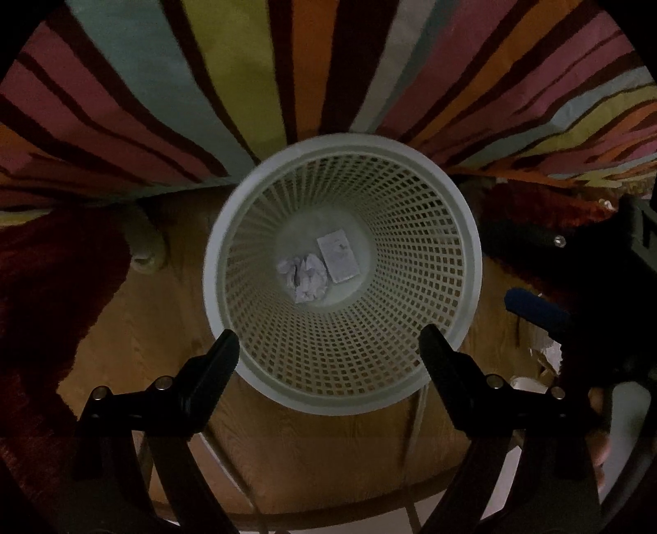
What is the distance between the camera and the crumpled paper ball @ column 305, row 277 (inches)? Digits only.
15.0

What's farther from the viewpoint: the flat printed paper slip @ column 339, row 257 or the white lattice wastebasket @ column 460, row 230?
flat printed paper slip

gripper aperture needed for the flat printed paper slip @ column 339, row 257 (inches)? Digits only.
1.9

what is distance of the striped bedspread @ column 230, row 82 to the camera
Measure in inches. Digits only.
3.6

